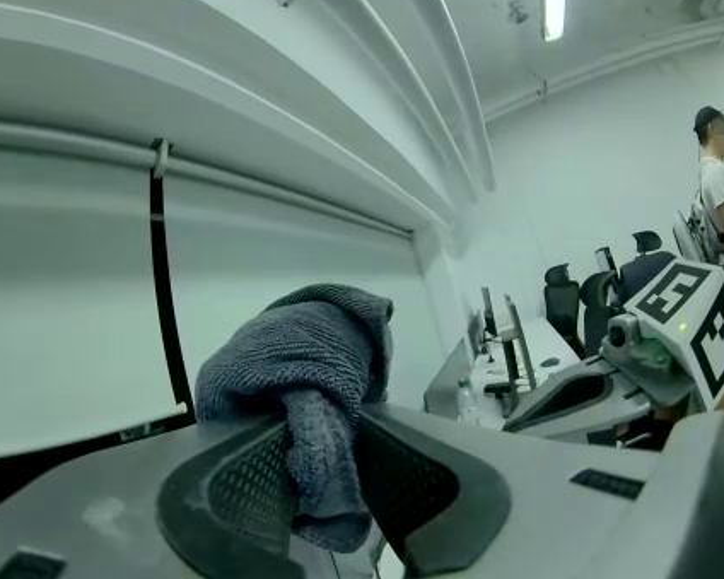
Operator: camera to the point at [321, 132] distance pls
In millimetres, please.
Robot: 883
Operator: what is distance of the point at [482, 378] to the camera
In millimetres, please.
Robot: 1335
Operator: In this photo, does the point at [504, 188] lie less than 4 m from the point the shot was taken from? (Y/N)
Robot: Y
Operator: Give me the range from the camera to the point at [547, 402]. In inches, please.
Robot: 7.3
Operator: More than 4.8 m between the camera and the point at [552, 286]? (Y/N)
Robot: N
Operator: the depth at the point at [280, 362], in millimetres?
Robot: 81
